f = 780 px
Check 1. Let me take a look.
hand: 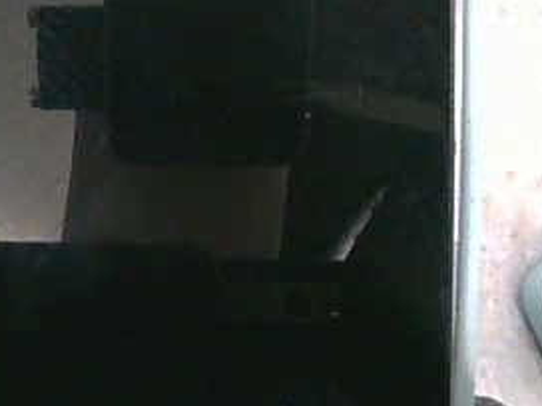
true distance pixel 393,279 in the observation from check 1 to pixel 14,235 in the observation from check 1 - 4 cm
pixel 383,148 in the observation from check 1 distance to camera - 9 cm
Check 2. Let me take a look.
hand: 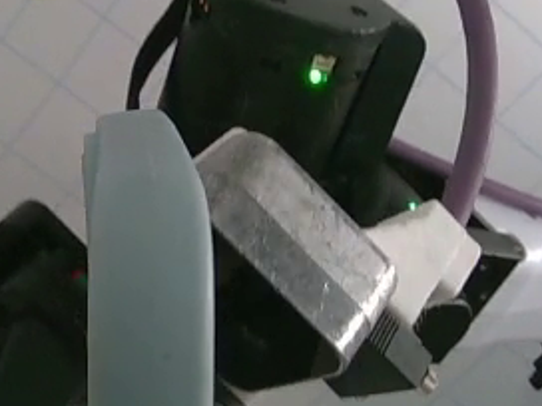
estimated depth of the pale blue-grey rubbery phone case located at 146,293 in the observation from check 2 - 7 cm
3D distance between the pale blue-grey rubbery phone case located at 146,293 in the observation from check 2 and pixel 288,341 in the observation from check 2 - 8 cm
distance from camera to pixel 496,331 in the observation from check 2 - 34 cm
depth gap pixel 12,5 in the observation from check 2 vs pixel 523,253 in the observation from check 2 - 40 cm
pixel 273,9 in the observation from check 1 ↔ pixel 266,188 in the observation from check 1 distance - 2 cm
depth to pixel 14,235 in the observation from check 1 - 8 cm
